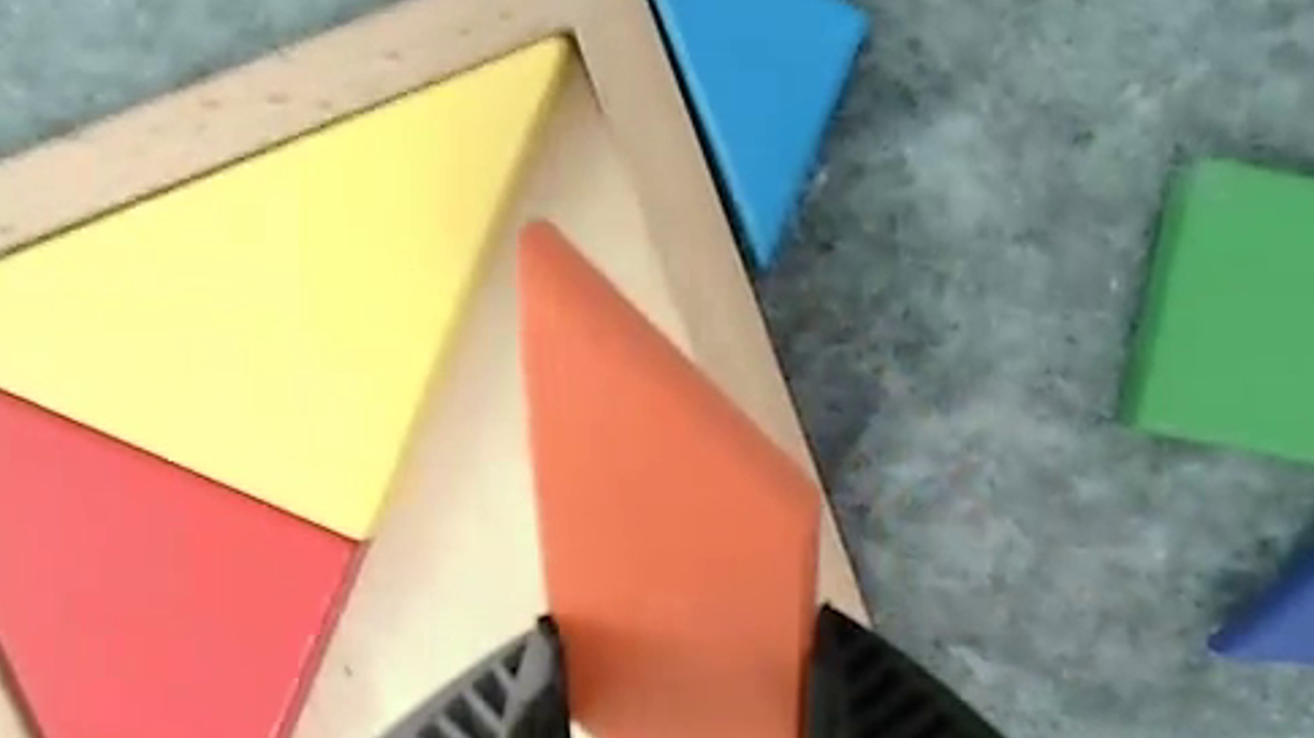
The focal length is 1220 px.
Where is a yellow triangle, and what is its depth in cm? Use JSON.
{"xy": [275, 302], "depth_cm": 15.9}
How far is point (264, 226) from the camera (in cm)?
15.7
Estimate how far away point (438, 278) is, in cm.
15.7
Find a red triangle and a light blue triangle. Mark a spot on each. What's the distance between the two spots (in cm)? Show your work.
Red triangle: pixel (85, 590), depth ≈ 16.6 cm
Light blue triangle: pixel (747, 44), depth ≈ 15.0 cm
Gap in the image plane ≈ 11.2 cm
Depth gap = 16.6 − 15.0 = 1.6 cm
Total distance = √(gap in the image plane² + depth gap²) = √(11.2² + 1.6²) = 11.3 cm
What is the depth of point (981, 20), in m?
0.152
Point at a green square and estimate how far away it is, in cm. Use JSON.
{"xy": [1290, 316], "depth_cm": 15.0}
